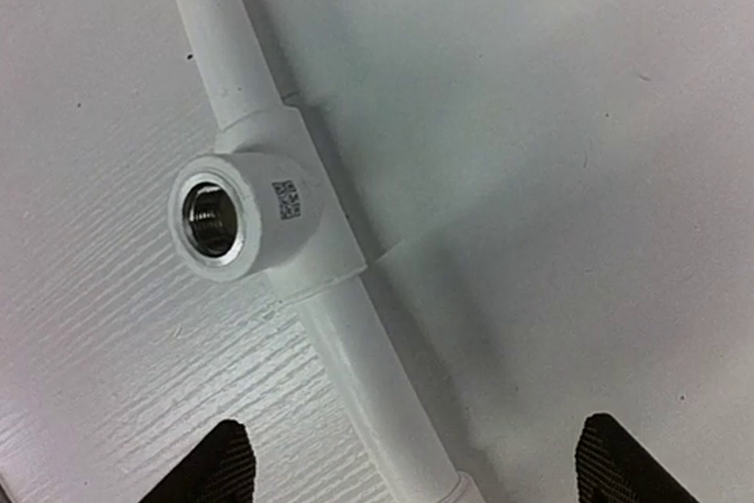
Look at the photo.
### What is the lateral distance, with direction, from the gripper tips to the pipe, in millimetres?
Probably 19 millimeters to the left.

